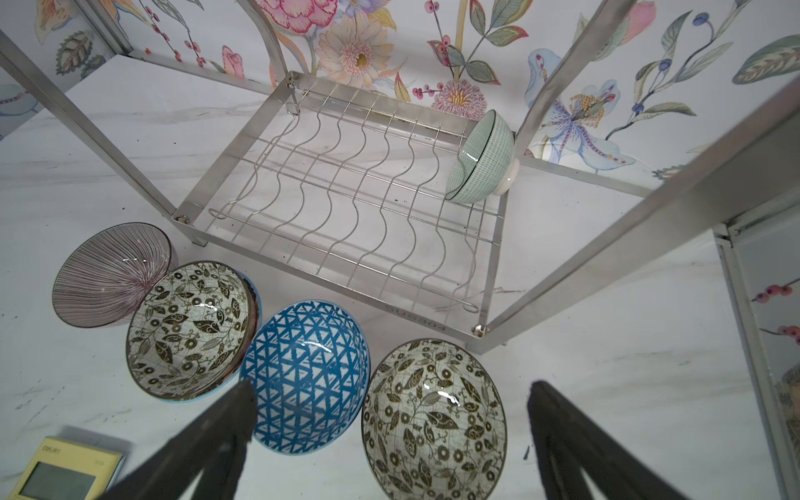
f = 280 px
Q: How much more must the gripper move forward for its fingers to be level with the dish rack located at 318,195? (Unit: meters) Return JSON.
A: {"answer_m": 0.339}
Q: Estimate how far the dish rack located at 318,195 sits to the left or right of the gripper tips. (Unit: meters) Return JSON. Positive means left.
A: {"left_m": 0.102}
